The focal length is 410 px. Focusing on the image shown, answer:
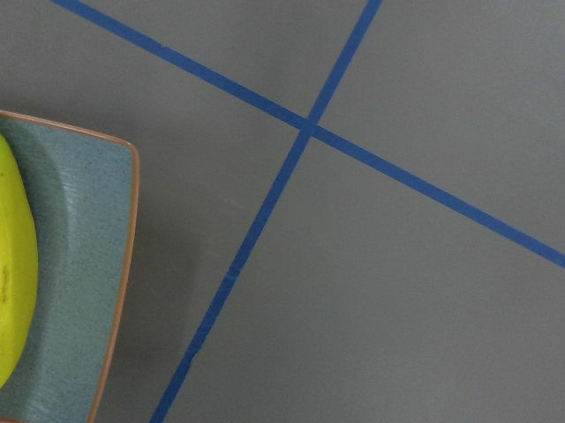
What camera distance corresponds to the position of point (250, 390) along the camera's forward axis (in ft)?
1.157

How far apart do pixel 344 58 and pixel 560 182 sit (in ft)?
0.720

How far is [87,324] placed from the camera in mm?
274

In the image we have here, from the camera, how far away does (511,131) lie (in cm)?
35.5

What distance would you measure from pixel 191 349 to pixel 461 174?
0.276 meters

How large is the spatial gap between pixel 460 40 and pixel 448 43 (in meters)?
0.011

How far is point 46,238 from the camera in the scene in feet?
0.885

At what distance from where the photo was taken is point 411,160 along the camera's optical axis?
0.351m

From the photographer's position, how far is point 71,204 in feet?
0.886

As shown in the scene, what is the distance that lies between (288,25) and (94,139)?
18.0cm

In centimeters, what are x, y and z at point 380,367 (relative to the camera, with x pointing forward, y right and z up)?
(35.9, 8.5, -13.6)

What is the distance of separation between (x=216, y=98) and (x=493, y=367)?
1.107 ft

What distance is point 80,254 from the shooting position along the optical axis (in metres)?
0.272

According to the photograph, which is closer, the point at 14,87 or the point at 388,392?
the point at 14,87

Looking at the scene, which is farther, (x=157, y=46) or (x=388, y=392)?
(x=388, y=392)

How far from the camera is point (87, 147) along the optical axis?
0.886 ft

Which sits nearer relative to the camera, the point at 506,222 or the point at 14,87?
the point at 14,87

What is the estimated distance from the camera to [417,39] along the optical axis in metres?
0.346

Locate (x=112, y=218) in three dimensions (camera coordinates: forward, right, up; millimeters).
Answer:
(273, -113, -4)

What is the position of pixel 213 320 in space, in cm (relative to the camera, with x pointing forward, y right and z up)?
(34.7, -5.9, -9.1)

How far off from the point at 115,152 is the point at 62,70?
0.376 ft
